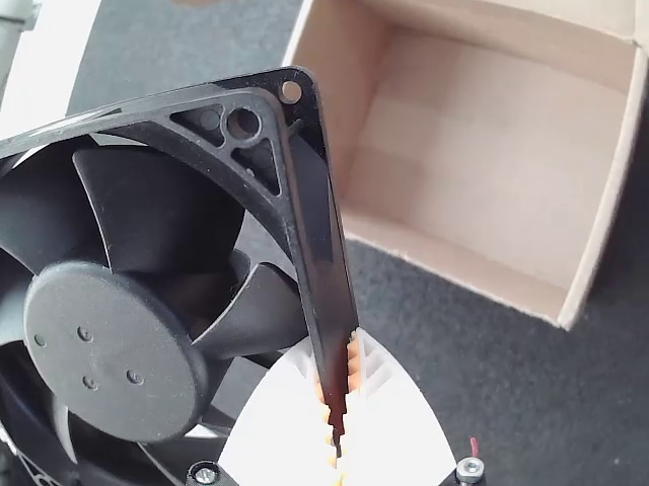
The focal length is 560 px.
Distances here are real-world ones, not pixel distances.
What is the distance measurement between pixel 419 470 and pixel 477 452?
0.238 meters

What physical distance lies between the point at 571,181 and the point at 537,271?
2.17 inches

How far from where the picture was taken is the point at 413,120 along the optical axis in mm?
334

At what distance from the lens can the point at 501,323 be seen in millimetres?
310

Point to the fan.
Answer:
(151,293)

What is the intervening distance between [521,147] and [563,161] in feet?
0.087

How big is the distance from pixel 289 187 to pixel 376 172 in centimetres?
24.4

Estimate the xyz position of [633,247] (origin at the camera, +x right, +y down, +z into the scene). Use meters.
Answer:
(0.167, -0.004, 0.269)

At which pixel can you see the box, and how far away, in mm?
[477, 192], 316 mm

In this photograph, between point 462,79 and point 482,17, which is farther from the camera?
point 462,79

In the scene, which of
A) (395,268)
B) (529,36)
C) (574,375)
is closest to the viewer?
(529,36)

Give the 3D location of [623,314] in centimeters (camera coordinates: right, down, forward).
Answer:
(16.3, 3.3, 27.2)

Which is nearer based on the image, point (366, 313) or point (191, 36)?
point (366, 313)

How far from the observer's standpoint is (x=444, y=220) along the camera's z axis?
0.327m

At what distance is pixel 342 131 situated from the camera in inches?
12.79

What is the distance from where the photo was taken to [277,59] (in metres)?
0.391

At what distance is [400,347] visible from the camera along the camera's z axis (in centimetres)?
34.4

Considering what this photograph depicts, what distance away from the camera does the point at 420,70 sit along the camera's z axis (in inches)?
13.01

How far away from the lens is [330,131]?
313mm
